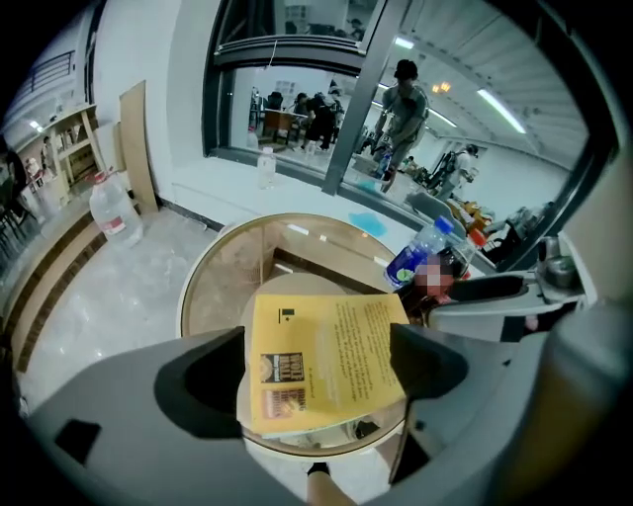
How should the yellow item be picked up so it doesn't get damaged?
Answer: Grip it gently without bending it.
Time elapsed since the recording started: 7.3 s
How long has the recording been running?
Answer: 7.3 seconds
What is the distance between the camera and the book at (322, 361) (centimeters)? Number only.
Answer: 15.5
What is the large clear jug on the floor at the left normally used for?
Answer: It is normally used for holding water or another liquid.
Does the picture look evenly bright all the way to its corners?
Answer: No, the corners fade to black around the wide, curved view.
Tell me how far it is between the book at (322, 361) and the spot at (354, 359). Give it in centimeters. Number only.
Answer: 4.0
